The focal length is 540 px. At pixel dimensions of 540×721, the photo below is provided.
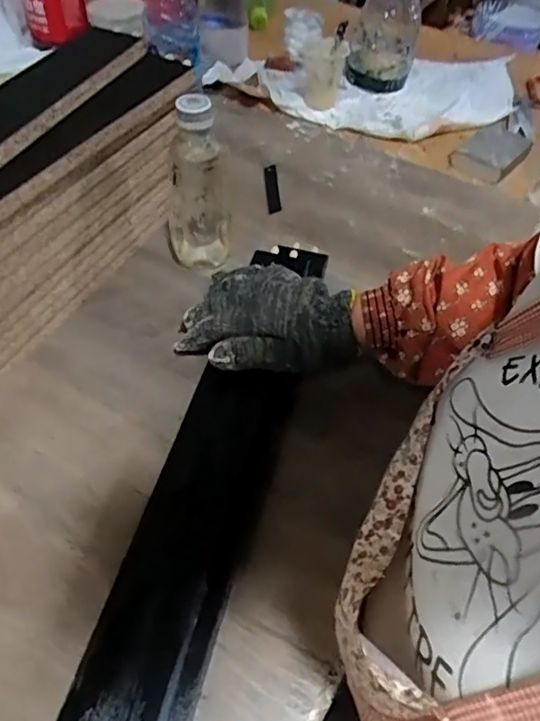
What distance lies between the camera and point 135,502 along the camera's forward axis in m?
0.396

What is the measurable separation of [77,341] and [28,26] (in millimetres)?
562

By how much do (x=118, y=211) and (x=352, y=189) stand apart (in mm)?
297

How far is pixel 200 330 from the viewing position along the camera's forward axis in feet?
1.511

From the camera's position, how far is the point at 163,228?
0.581 metres

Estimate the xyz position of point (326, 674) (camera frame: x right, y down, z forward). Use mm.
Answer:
(36, 198, 339)

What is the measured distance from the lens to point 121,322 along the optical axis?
0.516 meters

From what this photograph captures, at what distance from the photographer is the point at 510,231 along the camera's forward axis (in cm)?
64.5

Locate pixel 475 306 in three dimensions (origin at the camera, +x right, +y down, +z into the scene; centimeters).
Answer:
(16.1, -4.2, 41.9)

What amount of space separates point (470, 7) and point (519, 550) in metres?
2.648

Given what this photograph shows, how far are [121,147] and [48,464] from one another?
272 millimetres

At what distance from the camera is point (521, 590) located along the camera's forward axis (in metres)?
0.195

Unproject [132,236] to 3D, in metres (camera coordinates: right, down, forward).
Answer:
(-0.140, -0.126, 0.546)

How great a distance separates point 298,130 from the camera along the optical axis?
2.365ft

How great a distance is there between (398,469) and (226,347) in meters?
0.183

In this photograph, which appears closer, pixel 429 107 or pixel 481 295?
pixel 481 295

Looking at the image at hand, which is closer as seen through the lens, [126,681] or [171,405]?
[126,681]

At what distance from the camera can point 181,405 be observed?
1.483 feet

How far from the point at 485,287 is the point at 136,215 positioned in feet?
1.105

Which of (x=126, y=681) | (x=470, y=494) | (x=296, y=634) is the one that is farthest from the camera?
(x=296, y=634)

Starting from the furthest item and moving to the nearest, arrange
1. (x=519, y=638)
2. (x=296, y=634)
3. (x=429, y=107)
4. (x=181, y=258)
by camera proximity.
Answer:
1. (x=429, y=107)
2. (x=181, y=258)
3. (x=296, y=634)
4. (x=519, y=638)

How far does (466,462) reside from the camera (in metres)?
0.243
